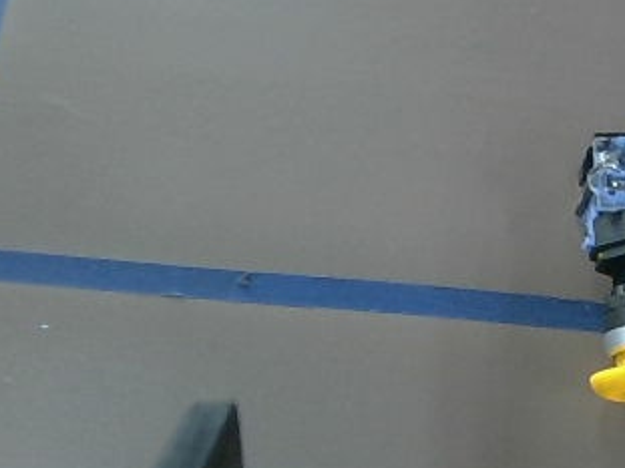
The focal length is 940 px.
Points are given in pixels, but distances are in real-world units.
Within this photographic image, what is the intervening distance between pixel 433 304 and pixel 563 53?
0.323 ft

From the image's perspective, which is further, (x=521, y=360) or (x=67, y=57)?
(x=67, y=57)

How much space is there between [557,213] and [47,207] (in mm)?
162

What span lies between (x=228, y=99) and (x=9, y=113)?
0.07m

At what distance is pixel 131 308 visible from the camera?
0.983ft

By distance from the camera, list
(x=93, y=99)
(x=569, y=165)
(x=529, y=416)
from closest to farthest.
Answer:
1. (x=529, y=416)
2. (x=569, y=165)
3. (x=93, y=99)

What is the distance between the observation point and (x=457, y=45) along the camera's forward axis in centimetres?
31.5

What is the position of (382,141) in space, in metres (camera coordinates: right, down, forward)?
(0.023, -0.030, 0.308)

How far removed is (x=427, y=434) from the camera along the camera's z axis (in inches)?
11.03

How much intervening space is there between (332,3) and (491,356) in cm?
13.2

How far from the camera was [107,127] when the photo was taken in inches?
12.51

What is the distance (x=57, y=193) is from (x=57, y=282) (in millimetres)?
29

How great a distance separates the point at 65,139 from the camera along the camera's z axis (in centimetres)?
31.8

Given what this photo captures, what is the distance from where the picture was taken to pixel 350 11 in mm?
322

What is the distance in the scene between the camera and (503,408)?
28.1 cm

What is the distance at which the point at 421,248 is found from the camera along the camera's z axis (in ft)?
0.97

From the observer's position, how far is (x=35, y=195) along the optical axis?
31.3 cm

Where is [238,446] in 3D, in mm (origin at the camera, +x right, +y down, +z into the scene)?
(-11, 33, 148)

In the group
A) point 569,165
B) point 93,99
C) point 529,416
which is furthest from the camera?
point 93,99

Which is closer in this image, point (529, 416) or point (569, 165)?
point (529, 416)

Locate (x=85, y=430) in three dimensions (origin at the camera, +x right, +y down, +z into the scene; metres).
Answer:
(-0.066, 0.058, 0.290)

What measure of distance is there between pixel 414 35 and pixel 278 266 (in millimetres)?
92

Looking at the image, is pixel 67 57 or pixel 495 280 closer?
pixel 495 280
